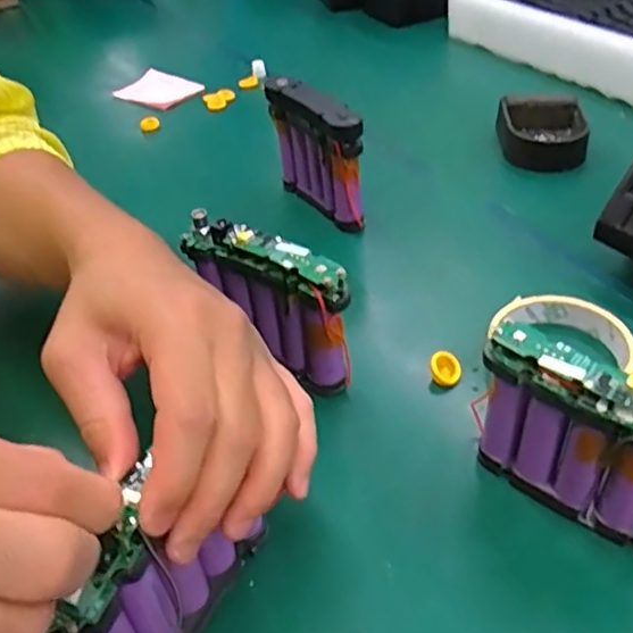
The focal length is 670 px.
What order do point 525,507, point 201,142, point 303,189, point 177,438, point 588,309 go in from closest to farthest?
point 177,438 → point 525,507 → point 588,309 → point 303,189 → point 201,142

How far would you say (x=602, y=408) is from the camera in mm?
293

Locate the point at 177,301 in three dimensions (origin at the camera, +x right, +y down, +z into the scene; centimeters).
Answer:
(-5.6, -0.6, 27.2)

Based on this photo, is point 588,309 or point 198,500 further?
point 588,309

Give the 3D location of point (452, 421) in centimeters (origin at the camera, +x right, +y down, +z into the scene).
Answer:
(8.3, 6.3, 40.6)

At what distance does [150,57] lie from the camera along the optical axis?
3.470 ft

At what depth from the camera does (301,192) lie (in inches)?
23.78

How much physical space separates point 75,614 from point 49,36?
3.782ft

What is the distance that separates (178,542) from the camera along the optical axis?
0.856 feet

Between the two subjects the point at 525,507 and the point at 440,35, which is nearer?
the point at 525,507

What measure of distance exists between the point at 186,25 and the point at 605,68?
67.8 centimetres

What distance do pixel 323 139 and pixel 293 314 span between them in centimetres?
19.1

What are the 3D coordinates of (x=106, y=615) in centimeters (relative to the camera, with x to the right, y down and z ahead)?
(-7.4, 10.5, 23.5)

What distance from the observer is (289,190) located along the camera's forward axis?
2.027 feet

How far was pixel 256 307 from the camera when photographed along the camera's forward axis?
425 millimetres

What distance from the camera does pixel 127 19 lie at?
1.17 metres

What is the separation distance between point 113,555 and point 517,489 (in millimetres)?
216

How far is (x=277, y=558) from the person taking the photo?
336mm

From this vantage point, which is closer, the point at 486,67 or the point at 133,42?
the point at 486,67

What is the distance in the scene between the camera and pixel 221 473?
10.15 inches

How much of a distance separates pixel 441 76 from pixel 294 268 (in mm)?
624

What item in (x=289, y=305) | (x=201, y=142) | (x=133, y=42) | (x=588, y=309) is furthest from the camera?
(x=133, y=42)

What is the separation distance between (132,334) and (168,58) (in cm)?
90.1
